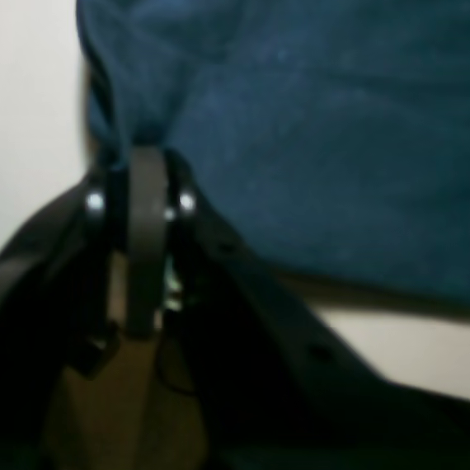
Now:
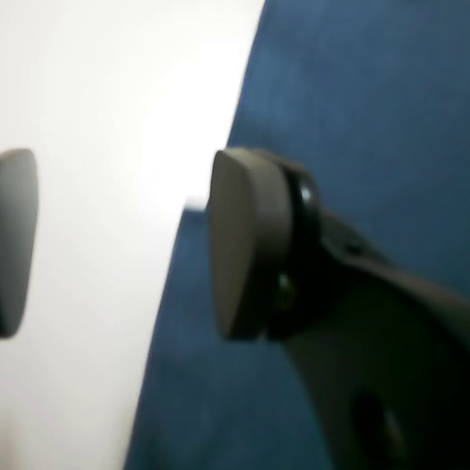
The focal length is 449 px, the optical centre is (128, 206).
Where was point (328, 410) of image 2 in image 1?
on the gripper
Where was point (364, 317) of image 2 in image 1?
on the gripper
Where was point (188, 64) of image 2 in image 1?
out of view
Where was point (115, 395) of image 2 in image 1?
[37, 78]
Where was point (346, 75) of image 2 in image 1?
out of view
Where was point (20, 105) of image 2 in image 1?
out of view
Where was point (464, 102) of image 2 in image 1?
out of view
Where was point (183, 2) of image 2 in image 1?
out of view
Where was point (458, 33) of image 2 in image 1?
out of view
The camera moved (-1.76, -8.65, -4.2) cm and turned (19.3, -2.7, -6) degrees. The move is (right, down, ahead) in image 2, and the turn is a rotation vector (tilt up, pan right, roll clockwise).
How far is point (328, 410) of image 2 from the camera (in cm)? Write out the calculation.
In image 1: it moves with the camera, so can't triangulate
Depth ≈ 7.9 cm
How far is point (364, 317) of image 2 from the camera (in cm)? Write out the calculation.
In image 1: it moves with the camera, so can't triangulate
Depth ≈ 7.0 cm
